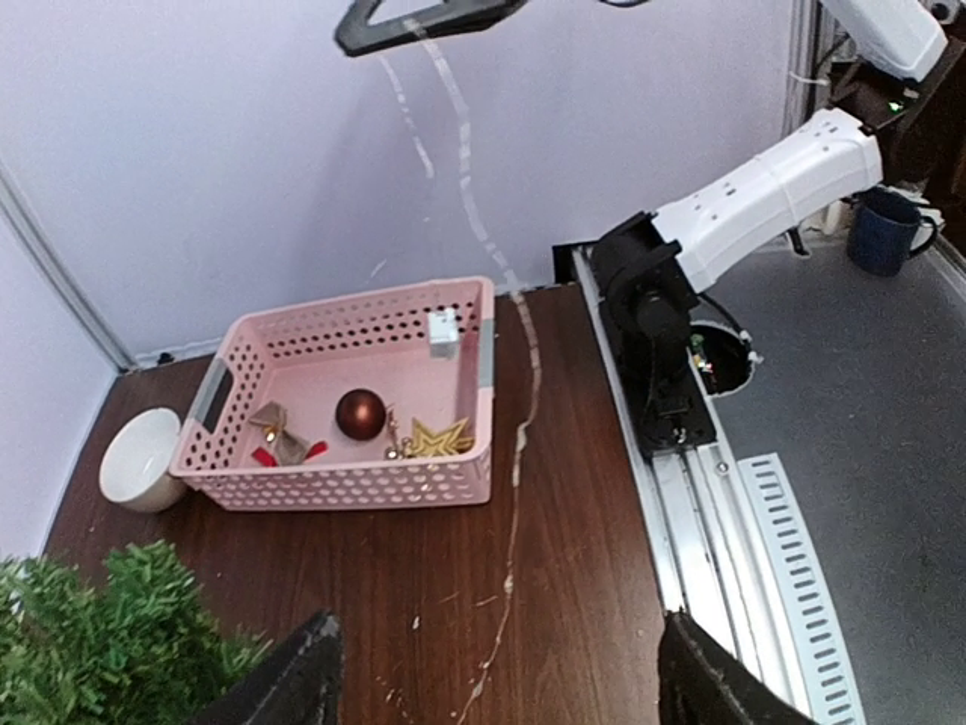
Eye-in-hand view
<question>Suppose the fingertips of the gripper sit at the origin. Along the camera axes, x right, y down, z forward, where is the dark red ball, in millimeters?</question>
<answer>[-125, -23, 355]</answer>
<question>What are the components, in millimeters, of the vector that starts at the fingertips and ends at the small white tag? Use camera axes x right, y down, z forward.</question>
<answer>[-55, -101, 429]</answer>
